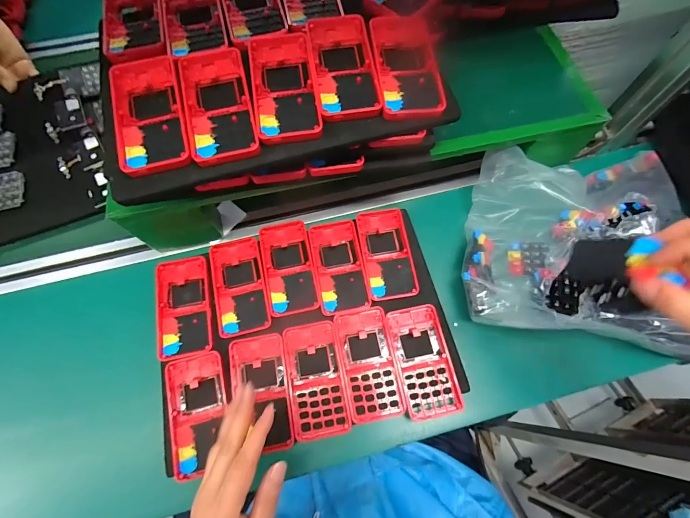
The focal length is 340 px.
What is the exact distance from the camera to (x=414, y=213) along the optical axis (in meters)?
0.527

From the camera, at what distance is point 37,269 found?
1.505ft

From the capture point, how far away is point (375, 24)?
363 mm

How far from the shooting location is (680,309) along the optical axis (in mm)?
218

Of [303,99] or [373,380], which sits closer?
[303,99]

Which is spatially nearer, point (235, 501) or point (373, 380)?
point (235, 501)

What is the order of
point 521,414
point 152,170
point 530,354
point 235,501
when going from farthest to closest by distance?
point 521,414 > point 530,354 > point 152,170 > point 235,501

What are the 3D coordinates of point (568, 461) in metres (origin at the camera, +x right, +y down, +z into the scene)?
(0.588, 0.535, 0.888)

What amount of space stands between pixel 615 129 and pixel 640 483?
27.79 inches

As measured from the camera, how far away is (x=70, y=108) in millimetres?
518

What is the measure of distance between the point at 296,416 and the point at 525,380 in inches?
11.56

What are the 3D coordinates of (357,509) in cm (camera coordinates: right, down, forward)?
(1.2, 25.1, 33.7)

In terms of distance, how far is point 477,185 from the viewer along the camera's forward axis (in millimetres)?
461

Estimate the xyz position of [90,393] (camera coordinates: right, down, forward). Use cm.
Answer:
(-70.9, 37.4, 93.6)

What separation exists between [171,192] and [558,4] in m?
0.563

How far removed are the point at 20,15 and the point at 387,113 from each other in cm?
88.9

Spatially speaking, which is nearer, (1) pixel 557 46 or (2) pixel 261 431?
(2) pixel 261 431

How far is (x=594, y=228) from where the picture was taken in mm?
366

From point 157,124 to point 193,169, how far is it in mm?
57

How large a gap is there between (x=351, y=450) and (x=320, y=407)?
2.45 inches

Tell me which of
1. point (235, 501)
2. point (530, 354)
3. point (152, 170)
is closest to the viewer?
point (235, 501)

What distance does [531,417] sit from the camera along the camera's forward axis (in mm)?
1002

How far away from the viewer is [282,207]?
506 millimetres
